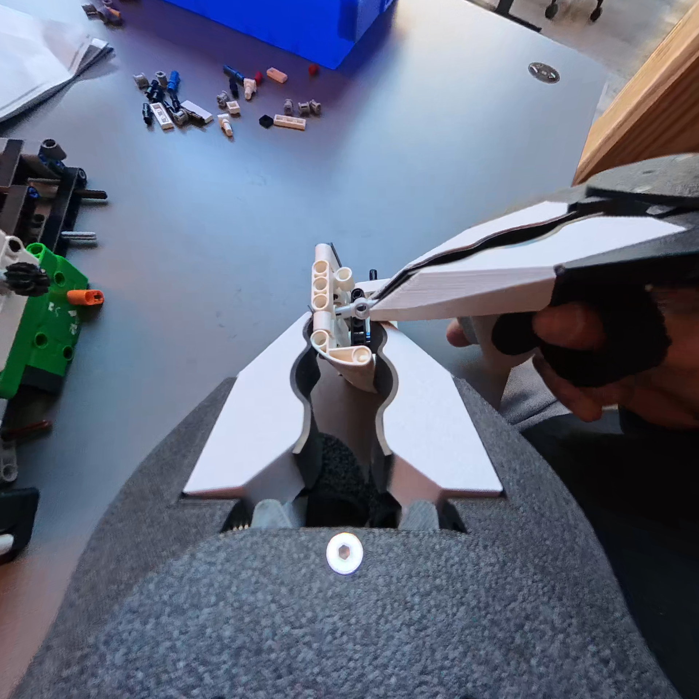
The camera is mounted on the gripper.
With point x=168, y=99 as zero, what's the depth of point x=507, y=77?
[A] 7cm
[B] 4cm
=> A
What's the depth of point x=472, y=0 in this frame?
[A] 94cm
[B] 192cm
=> B
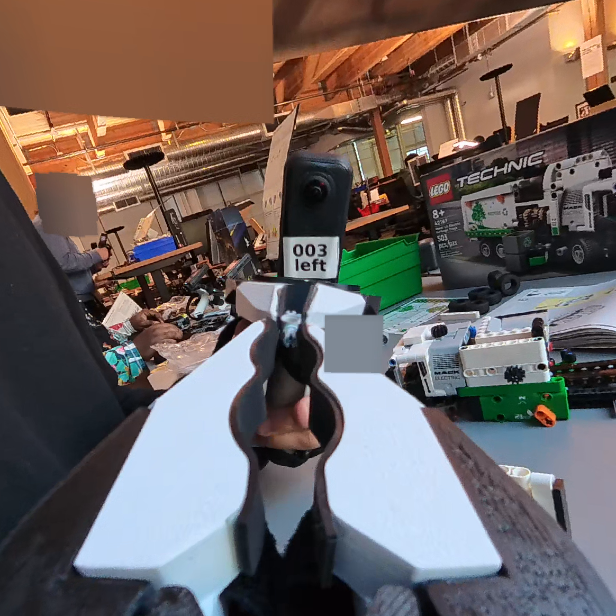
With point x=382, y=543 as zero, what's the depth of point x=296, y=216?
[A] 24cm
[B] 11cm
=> A
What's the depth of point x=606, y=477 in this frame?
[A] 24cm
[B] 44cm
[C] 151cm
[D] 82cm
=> A
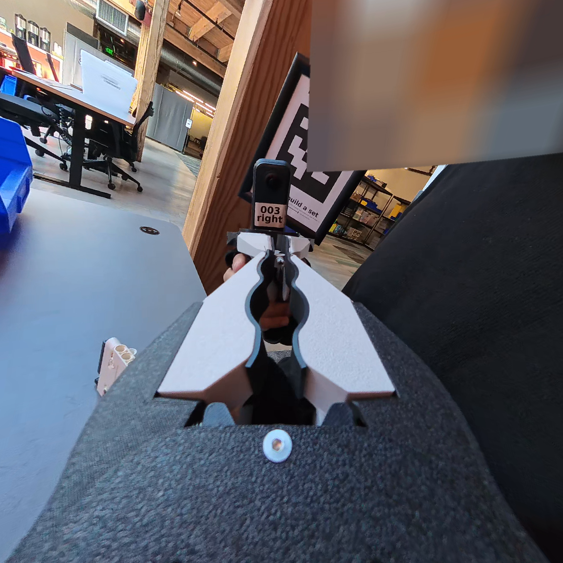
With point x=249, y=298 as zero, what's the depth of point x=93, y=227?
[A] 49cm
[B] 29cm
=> B
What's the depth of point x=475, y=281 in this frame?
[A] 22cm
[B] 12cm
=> A
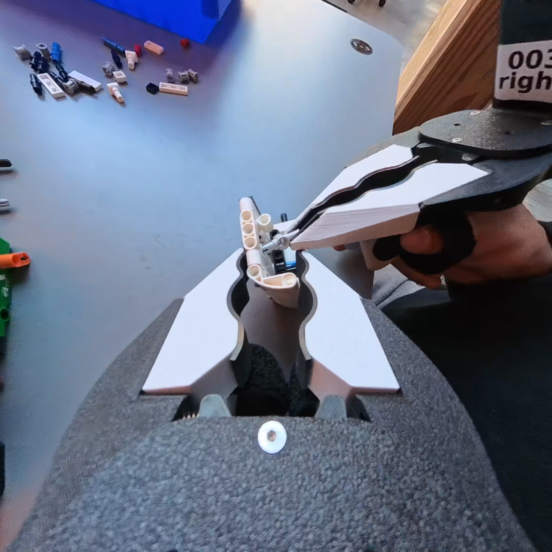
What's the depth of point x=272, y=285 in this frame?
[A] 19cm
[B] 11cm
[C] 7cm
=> B
